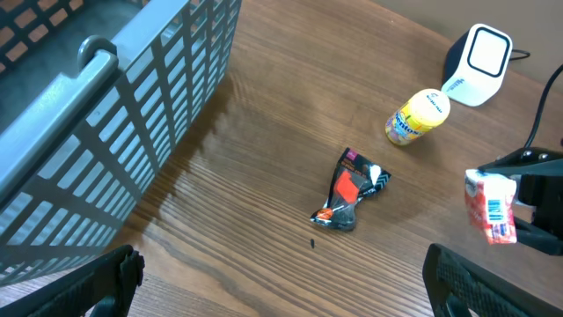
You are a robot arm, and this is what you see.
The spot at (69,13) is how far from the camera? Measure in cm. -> around 40.3 centimetres
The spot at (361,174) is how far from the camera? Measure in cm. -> around 43.0 centimetres
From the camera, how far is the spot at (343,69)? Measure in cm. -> around 53.6 centimetres
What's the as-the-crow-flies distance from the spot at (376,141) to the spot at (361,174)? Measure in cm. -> around 9.0 centimetres
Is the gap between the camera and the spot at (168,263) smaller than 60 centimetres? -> yes
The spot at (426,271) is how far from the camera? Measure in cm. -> around 9.5 centimetres
